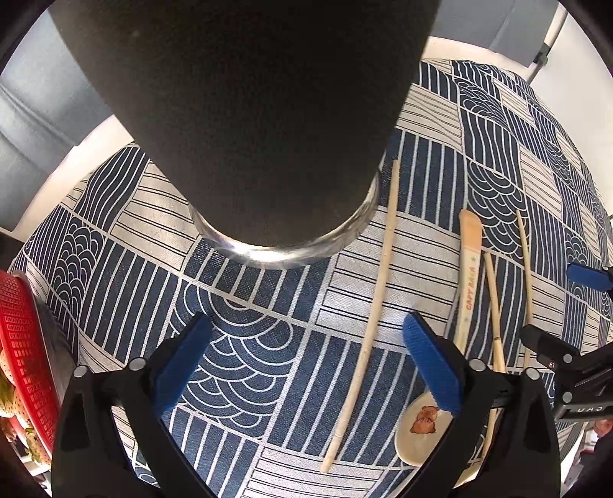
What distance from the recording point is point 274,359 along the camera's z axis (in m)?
0.118

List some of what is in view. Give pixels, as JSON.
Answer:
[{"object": "tall black cup", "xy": [245, 114]}, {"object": "red basket", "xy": [27, 344]}]

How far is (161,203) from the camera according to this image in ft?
0.466

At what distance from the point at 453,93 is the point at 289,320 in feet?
0.888

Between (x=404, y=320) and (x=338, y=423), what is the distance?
0.230 ft

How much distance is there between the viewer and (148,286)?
0.127 metres

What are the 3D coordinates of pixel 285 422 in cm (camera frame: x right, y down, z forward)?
(-1.1, 9.8, 10.8)

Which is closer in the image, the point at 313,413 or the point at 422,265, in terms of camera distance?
the point at 313,413

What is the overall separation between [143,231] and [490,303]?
24.6 cm

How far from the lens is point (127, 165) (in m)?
0.153

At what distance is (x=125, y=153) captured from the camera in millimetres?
157

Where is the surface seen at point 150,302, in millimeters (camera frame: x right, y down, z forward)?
(-99, 34, 125)

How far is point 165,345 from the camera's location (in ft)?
0.263

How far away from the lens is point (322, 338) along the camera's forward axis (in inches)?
4.75

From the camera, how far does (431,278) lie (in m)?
0.128

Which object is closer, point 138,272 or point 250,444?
point 250,444

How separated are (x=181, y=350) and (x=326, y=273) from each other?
8.4cm
